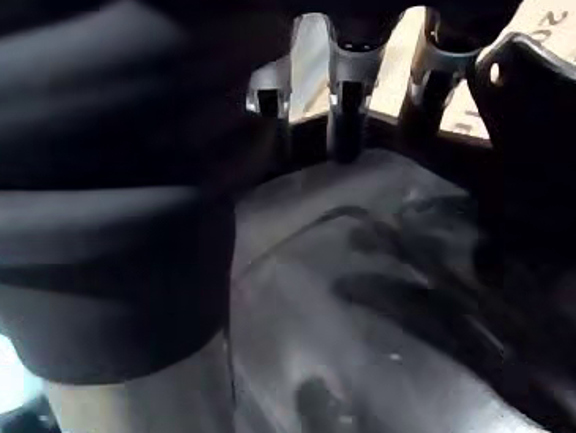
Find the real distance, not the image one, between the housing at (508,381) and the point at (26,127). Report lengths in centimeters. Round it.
about 14 cm
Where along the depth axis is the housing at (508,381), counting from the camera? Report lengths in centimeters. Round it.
about 13 cm
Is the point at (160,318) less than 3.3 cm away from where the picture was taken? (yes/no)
no
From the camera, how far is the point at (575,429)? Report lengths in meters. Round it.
about 0.12 m
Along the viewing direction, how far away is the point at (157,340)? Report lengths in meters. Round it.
about 0.06 m
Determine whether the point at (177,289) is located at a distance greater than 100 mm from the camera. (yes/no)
no
